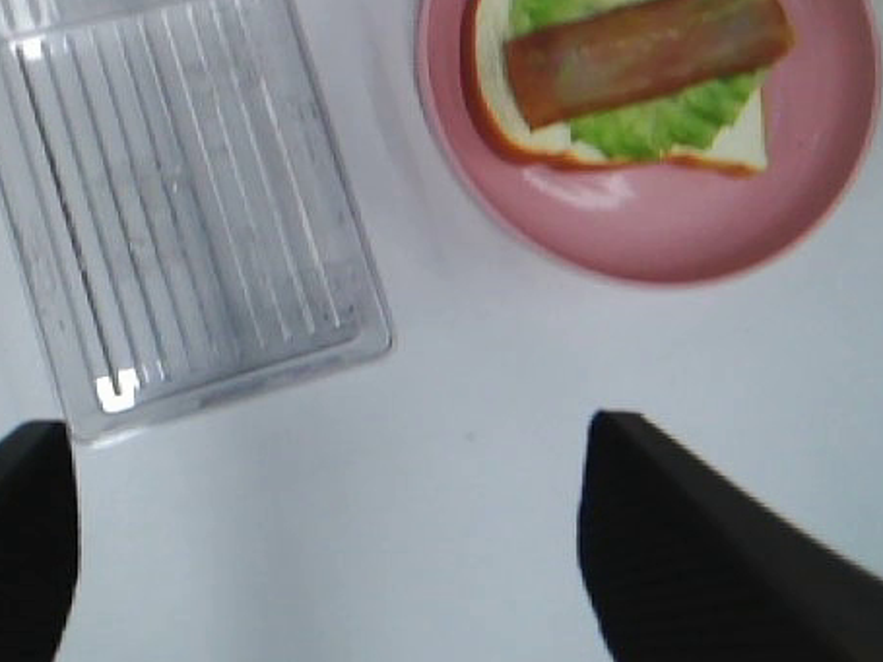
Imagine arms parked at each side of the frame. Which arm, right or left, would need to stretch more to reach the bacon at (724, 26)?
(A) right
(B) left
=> B
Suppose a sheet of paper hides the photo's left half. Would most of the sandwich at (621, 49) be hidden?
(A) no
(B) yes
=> A
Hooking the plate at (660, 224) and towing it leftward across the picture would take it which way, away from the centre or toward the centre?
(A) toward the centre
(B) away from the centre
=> A
